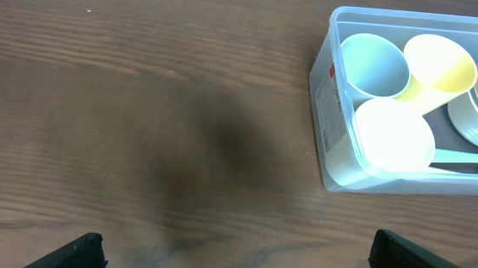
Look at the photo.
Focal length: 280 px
What's nearer the fingertips, the white cup at (394, 130) or the yellow cup at (441, 63)? the white cup
